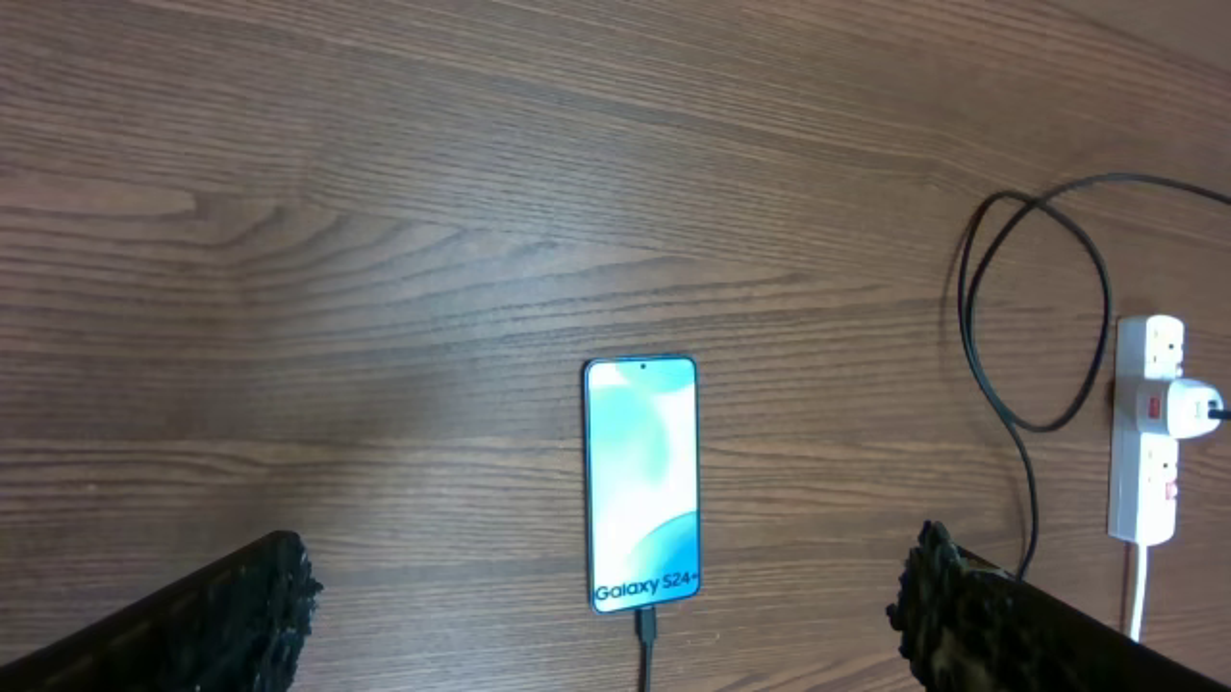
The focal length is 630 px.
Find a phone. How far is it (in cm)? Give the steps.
Position in the image: (643, 439)
Edge pixels: (639, 358), (646, 604)
Size in pixels = sqrt((646 - 639)^2 + (604 - 358)^2) = 246 px
True size ≈ 15.7 cm
Depth = focal length * true size / size in pixels = 630 * 15.7 / 246 = 40.2 cm
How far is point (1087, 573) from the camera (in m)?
0.569
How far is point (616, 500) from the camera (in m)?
0.388
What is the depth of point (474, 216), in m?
0.360
